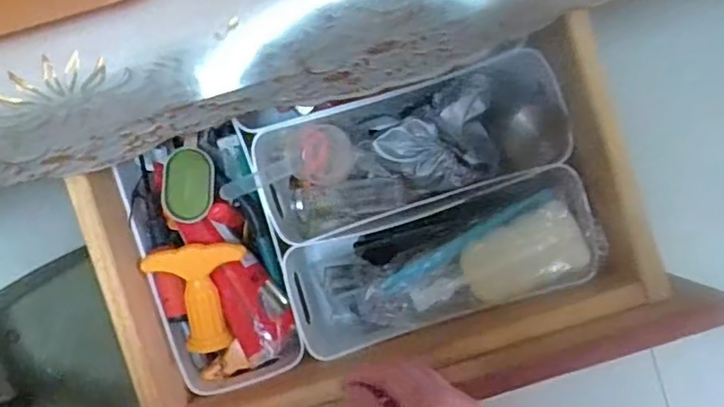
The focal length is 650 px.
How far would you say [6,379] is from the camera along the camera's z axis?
77.2 cm

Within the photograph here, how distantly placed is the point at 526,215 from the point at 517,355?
0.103 meters

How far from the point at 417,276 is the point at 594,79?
18.8 centimetres

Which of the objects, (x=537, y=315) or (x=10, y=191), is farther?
(x=10, y=191)

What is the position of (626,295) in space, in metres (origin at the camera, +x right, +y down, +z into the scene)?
(0.185, 0.064, 0.454)

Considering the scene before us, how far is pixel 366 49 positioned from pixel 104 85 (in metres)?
0.132

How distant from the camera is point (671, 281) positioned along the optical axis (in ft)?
1.443

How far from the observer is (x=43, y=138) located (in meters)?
0.329

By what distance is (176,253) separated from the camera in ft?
1.582

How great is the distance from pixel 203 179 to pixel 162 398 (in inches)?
6.31

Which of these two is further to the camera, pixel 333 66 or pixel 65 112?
pixel 333 66

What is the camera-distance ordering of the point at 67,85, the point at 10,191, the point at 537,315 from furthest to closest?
the point at 10,191 → the point at 537,315 → the point at 67,85

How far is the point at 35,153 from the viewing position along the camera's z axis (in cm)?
35.1

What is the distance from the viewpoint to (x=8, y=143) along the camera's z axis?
324 mm

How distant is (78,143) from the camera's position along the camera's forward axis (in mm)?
357

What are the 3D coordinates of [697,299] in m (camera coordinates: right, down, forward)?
(0.219, 0.063, 0.423)

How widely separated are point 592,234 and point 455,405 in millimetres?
204

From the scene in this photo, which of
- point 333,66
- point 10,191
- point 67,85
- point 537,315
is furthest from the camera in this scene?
point 10,191

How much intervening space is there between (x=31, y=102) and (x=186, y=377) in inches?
11.37

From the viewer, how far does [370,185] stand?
1.740 feet

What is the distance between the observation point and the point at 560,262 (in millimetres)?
468

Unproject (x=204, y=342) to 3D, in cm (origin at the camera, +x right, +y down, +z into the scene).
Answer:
(-11.8, 10.4, 48.7)
